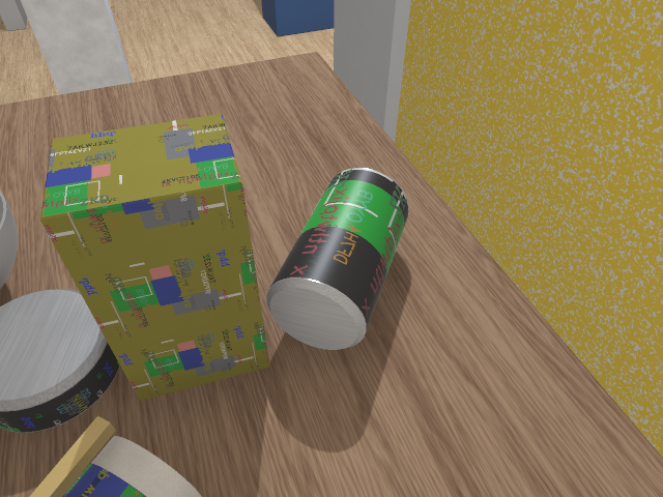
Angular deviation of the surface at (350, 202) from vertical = 87°
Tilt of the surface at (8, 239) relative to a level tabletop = 83°
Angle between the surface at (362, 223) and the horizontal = 20°
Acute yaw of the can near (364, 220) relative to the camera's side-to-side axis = 71°
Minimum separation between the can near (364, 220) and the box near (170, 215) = 0.6 cm
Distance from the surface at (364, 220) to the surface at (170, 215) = 14.4 cm
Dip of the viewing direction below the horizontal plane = 46°
